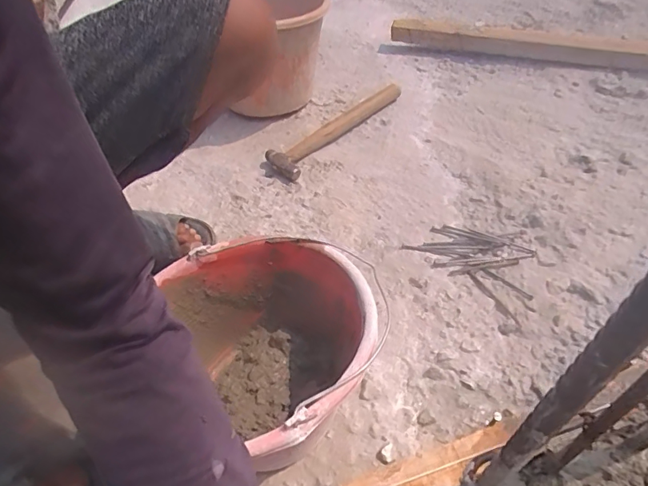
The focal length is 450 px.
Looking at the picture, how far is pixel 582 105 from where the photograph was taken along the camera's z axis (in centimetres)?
94.9

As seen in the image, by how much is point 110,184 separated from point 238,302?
0.995 feet

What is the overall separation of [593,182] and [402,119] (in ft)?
1.260

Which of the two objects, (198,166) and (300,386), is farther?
(198,166)

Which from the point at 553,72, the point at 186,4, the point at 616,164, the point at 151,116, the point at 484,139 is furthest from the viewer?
the point at 553,72

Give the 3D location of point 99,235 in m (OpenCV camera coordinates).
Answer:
(-0.133, -0.005, 0.265)

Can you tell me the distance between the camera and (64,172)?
23.8 centimetres

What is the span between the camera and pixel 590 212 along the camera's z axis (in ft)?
2.390

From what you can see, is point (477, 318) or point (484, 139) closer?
point (477, 318)

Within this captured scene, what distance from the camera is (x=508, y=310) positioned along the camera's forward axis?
61.9 centimetres

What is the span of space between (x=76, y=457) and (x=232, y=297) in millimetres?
239

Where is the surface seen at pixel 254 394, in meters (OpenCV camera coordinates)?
(-0.083, 0.182, 0.538)

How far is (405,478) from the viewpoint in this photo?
416mm

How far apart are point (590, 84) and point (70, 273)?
1.108 meters

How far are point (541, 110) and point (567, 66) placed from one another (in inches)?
6.97

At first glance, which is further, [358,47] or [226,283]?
[358,47]

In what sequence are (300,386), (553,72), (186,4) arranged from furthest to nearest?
(553,72)
(300,386)
(186,4)

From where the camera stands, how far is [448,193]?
795 millimetres

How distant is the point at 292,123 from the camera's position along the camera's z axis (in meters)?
0.981

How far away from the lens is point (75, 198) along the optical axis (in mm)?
247

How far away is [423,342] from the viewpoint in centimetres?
59.4

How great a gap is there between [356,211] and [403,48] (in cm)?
62.6

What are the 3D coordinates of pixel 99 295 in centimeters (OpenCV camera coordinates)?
(-13.6, 3.2, 27.3)
